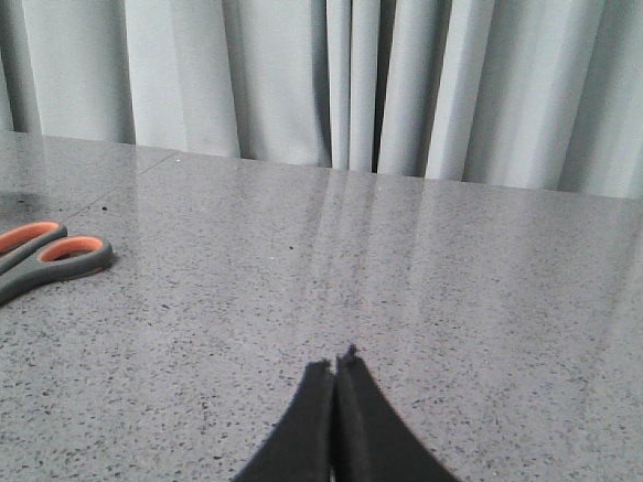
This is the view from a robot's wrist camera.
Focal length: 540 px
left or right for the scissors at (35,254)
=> left
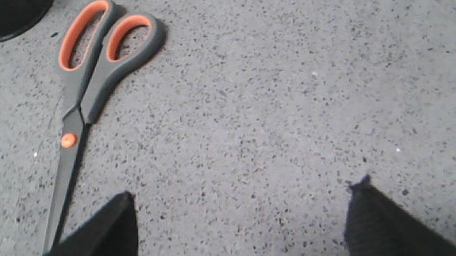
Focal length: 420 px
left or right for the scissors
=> left
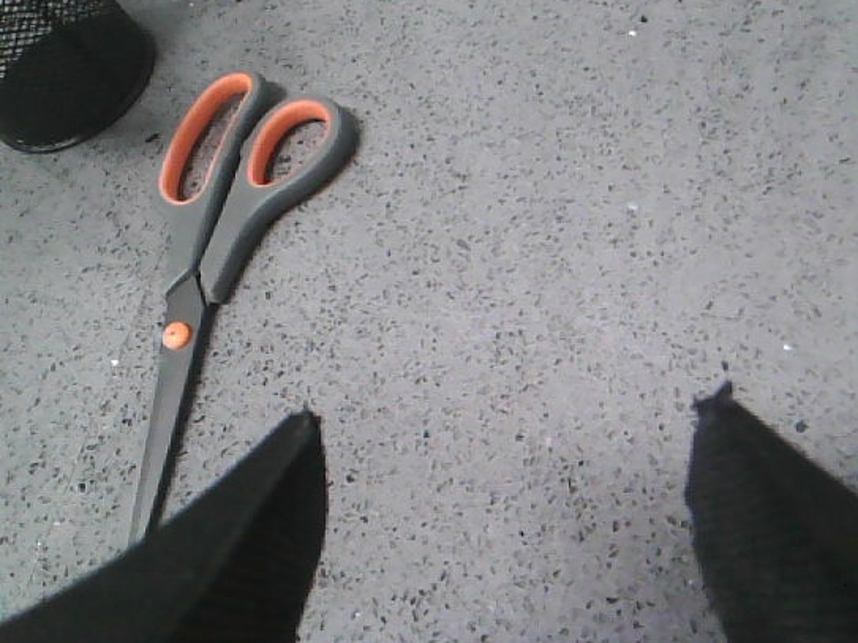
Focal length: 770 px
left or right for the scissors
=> left
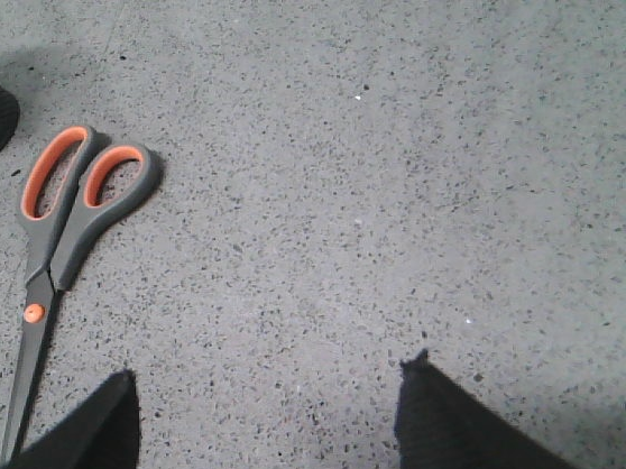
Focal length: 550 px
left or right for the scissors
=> left
